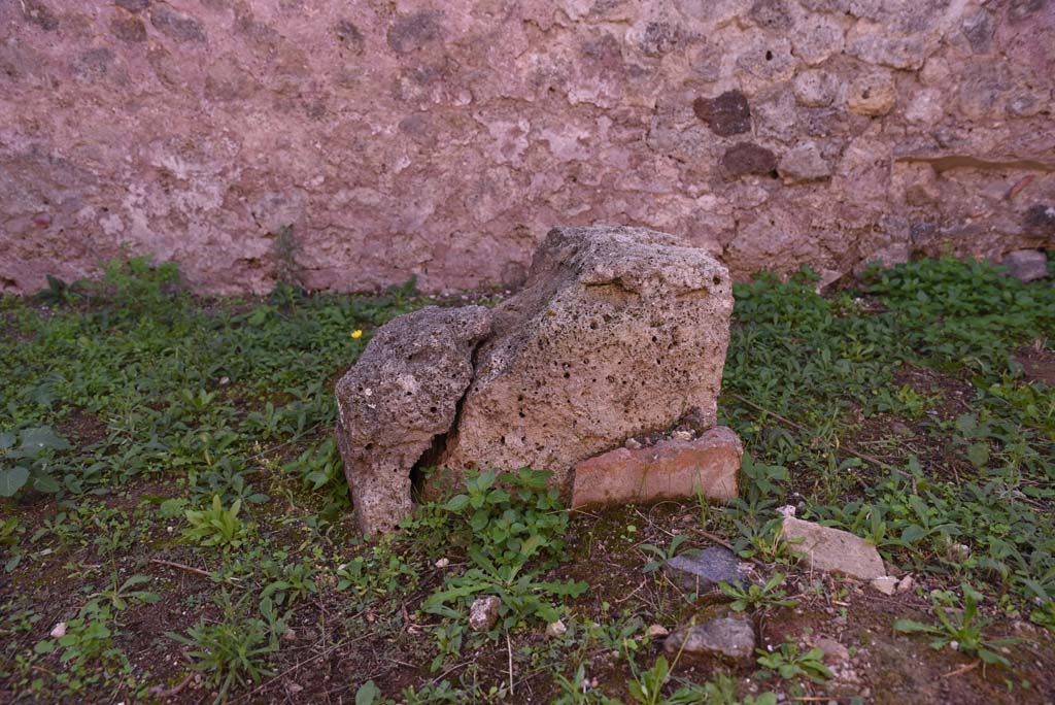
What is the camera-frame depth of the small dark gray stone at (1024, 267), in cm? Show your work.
Edges: (1001, 263), (1047, 263)
Actual span parallel to the image plane ≈ 25.1 cm
Span in pixels = 1047 - 1001 = 46 px
Focal length ≈ 780 px
Depth = focal length · actual span / span in pixels = 780 · 25.1 / 46 = 425.6 cm
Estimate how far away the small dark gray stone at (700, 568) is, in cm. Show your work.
Edges: (666, 575), (741, 562)
Actual span parallel to the image plane ≈ 20.9 cm
Span in pixels = √((741 - 666)² + (575 - 562)²) = 76 px
Depth = focal length · actual span / span in pixels = 780 · 20.9 / 76 = 214.5 cm
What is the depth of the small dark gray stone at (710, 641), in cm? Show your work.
Edges: (669, 635), (755, 645)
Actual span parallel to the image plane ≈ 21.3 cm
Span in pixels = √((755 - 669)² + (645 - 635)²) = 87 px
Depth = focal length · actual span / span in pixels = 780 · 21.3 / 87 = 191.0 cm
